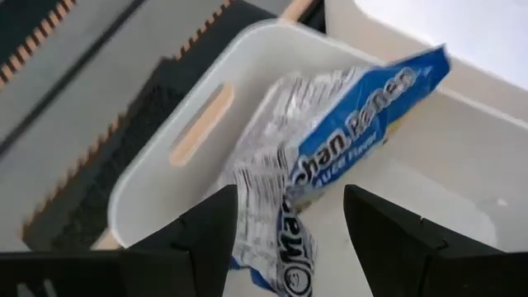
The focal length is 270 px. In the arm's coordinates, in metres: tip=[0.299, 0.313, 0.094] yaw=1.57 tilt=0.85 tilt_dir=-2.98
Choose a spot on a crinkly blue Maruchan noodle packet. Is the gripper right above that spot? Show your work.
Crinkly blue Maruchan noodle packet: at (331, 157)
Going straight down, the gripper lands at: (291, 199)
Error right in the picture: about 0.019 m
Error up in the picture: about 0.020 m
Picture right, in the arm's axes = (cos(yaw), sin(yaw)) = (cos(1.57), sin(1.57)) = (0.001, 1.000)
Picture up, in the arm's axes = (-sin(yaw), cos(yaw)) = (-1.000, 0.001)
Move = error right * picture right + error up * picture up = 0.019 * (0.001, 1.000) + 0.020 * (-1.000, 0.001) = (-0.020, 0.019) m
Goal = tip + move = (0.299, 0.313) + (-0.020, 0.019) = (0.279, 0.332) m
Length of the move = sqrt((-0.020)^2 + 0.019^2) = 0.028 m
Lined up (within 0.02 m)? 0.028 >= 0.02, so no
